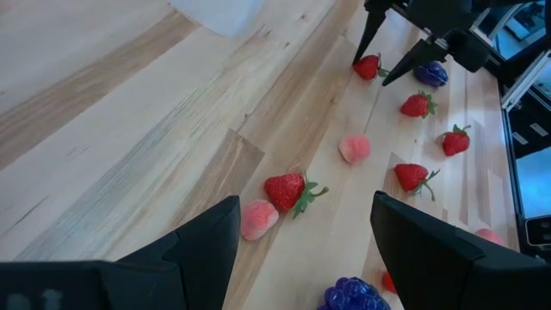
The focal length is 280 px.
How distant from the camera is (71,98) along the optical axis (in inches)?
8.09

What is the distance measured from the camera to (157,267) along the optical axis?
5.6cm

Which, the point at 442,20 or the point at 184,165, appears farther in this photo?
the point at 442,20

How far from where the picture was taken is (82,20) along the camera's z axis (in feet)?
0.779

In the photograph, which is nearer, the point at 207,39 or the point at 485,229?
the point at 207,39

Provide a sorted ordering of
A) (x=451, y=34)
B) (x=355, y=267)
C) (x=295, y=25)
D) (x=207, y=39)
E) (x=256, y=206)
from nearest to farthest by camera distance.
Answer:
(x=256, y=206), (x=355, y=267), (x=207, y=39), (x=451, y=34), (x=295, y=25)

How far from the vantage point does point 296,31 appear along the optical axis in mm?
370

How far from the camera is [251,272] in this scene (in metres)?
0.209

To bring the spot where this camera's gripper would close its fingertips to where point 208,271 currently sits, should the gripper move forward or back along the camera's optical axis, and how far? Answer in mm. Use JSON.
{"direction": "back", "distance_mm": 37}

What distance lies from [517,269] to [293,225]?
199mm

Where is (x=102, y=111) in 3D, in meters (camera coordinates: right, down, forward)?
(-0.135, -0.036, 0.211)

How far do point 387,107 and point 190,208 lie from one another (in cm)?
30.1

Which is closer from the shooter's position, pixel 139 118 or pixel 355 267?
pixel 139 118

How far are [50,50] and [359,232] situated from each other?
30.4cm

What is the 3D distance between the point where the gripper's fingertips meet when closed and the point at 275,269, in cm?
12.8

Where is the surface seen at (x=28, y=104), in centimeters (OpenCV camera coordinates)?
(-17.3, -3.7, 19.1)

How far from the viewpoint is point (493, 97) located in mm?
578

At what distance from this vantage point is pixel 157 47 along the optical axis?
0.851 ft

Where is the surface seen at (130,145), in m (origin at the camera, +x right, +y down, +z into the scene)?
(-0.112, -0.010, 0.210)

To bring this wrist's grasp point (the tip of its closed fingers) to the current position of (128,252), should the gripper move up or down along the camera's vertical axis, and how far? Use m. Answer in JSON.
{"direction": "down", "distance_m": 0.042}

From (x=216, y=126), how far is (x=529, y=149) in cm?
83.5

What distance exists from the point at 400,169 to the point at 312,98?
0.132m

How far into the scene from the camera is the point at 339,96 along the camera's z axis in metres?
0.349

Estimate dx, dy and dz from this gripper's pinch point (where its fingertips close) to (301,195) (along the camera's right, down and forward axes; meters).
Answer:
(0.010, 0.012, 0.126)

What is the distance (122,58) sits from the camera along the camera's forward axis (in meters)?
0.239

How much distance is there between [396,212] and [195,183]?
0.168 metres

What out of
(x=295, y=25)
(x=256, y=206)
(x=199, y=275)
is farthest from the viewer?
(x=295, y=25)
